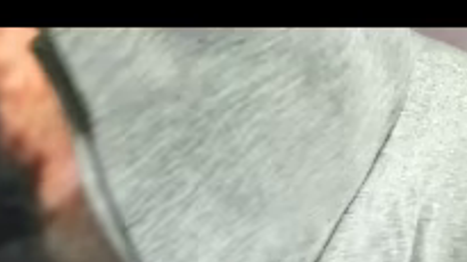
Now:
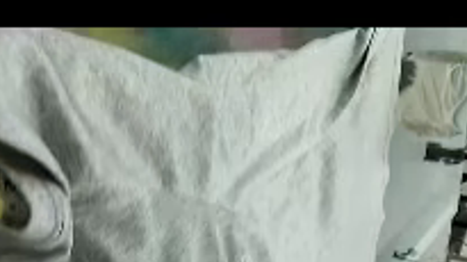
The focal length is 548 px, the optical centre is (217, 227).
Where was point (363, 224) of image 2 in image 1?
out of view
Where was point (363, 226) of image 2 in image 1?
out of view
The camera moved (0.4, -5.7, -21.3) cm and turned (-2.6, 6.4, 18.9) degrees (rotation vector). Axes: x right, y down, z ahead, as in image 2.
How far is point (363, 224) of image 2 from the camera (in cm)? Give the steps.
Match in image 1: out of view, so can't triangulate
Depth ≈ 64.6 cm
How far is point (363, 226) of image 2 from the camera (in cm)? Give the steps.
Match in image 1: out of view, so can't triangulate
Depth ≈ 64.8 cm
